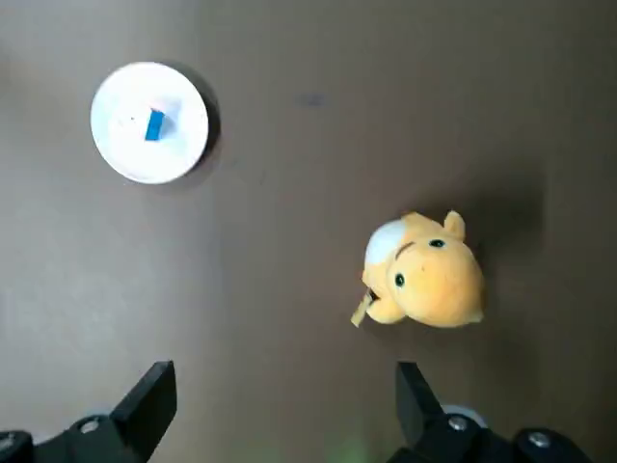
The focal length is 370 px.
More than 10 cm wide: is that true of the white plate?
yes

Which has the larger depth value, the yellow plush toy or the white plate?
the white plate

